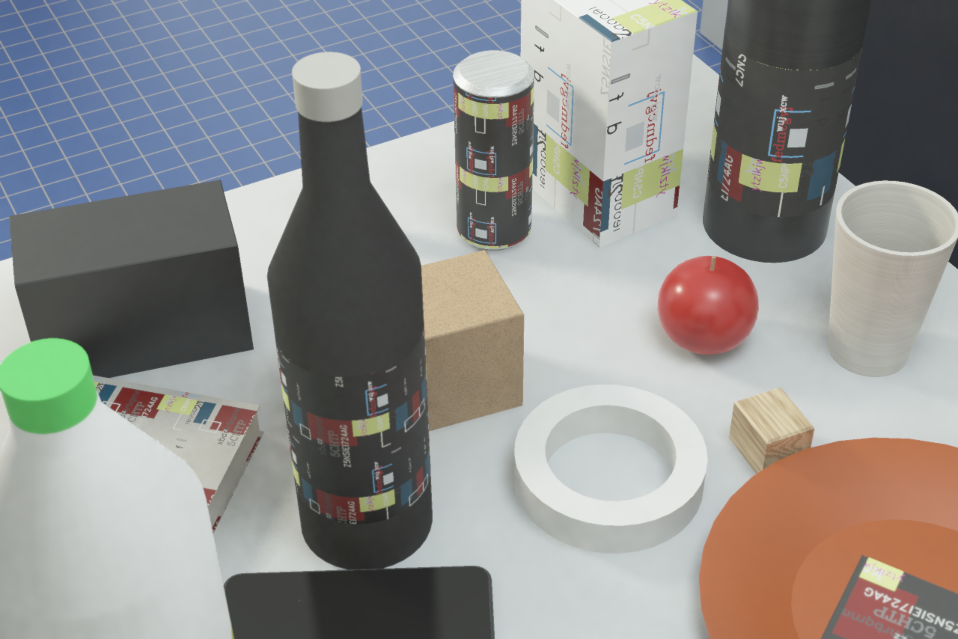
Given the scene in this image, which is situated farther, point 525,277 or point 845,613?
point 525,277

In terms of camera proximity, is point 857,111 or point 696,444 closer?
point 696,444

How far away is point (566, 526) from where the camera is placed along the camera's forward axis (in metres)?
0.822

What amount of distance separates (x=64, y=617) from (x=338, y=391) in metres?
0.238

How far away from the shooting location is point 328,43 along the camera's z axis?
8.996ft

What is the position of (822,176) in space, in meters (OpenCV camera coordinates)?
(0.229, -0.095, 0.977)

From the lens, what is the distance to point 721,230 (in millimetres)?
1020

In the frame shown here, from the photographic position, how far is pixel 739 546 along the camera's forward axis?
0.811 metres

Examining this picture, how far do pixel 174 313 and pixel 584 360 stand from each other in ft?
0.856

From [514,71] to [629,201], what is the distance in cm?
13.1

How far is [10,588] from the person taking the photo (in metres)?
0.512

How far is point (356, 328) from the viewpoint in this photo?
69.9 cm

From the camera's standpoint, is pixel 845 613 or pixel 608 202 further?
pixel 608 202

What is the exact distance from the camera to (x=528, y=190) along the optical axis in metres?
1.006

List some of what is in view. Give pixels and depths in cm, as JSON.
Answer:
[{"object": "block", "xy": [769, 429], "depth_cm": 85.2}, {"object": "bottle", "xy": [350, 339], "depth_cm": 70.3}]

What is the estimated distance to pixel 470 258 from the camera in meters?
0.901

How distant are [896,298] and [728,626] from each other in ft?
0.775

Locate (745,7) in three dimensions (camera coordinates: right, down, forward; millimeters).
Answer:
(165, -192, 908)
